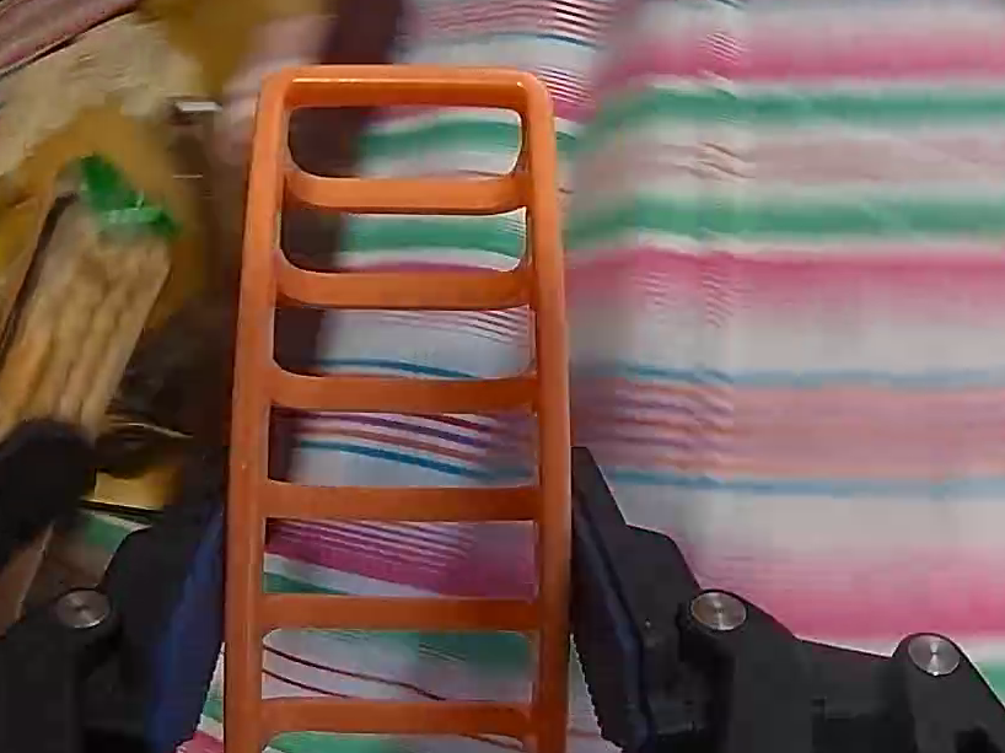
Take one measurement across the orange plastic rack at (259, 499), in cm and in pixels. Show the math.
Actual span ~ 4.9 cm
Edges: (229, 500), (569, 504)
Span in the image = sqrt((569 - 229)**2 + (504 - 500)**2) = 340 px
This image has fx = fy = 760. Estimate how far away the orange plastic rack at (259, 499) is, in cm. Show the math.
Depth = focal length * actual span / span in the image = 760 * 4.9 / 340 = 11.0 cm
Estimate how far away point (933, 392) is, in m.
0.17
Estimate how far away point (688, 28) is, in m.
0.27
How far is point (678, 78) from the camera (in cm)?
26.2
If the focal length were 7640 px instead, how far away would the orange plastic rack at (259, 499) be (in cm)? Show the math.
Depth = focal length * actual span / span in the image = 7640 * 4.9 / 340 = 110.1 cm
